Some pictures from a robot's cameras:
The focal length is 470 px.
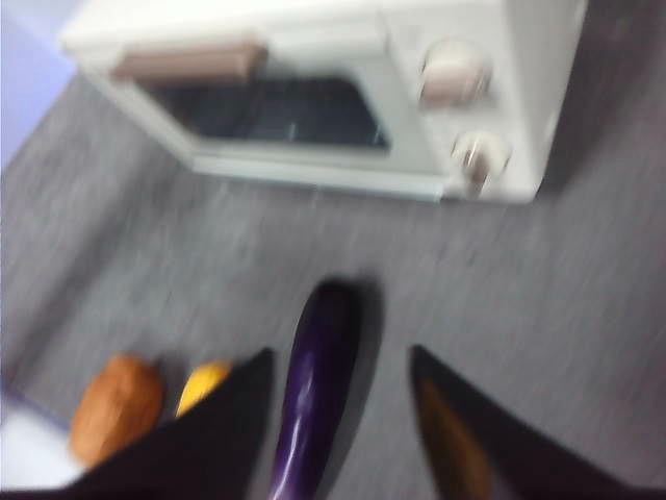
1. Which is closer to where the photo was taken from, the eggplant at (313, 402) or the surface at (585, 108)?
Between the eggplant at (313, 402) and the surface at (585, 108), the one more in the foreground is the eggplant at (313, 402).
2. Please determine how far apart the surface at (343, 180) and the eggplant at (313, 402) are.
The distance from the surface at (343, 180) to the eggplant at (313, 402) is 19.7 centimetres.
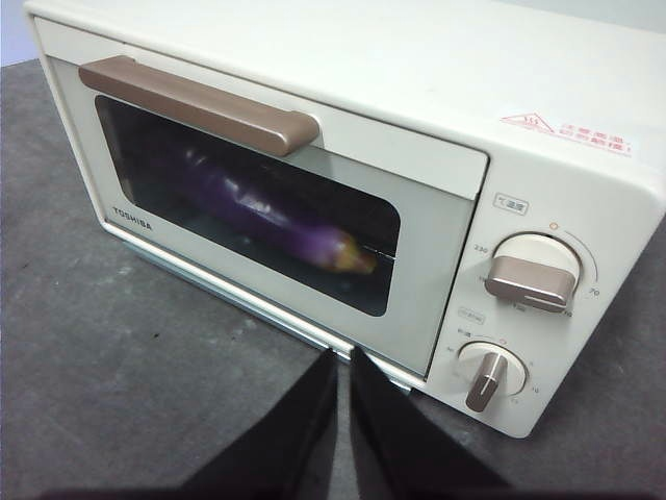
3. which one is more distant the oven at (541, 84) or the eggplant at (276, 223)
From the camera's viewpoint, the farther of the oven at (541, 84) and the eggplant at (276, 223) is the eggplant.
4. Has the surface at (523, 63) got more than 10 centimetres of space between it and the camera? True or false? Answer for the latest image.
true
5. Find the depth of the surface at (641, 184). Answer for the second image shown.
The z-distance from the camera to the surface at (641, 184) is 16.6 centimetres.
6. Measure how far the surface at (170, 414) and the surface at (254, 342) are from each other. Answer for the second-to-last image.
As the crow flies, the surface at (170, 414) to the surface at (254, 342) is 9.8 centimetres.
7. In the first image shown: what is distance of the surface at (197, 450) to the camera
The surface at (197, 450) has a depth from the camera of 7.4 centimetres.
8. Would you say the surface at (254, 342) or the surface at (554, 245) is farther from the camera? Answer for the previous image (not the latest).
From the camera's viewpoint, the farther of the surface at (254, 342) and the surface at (554, 245) is the surface at (254, 342).
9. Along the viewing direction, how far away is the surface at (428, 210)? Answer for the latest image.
The distance between the lens and the surface at (428, 210) is 22.0 centimetres.
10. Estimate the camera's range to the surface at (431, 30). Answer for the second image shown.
Along the camera's viewing axis, the surface at (431, 30) is 28.4 centimetres out.
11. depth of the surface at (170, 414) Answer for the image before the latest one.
The camera sees the surface at (170, 414) at a depth of 41.5 centimetres.
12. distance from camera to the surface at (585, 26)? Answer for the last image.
Relative to the camera, the surface at (585, 26) sits at a depth of 30.7 centimetres.
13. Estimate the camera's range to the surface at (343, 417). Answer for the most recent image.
The surface at (343, 417) has a depth from the camera of 31.3 centimetres.
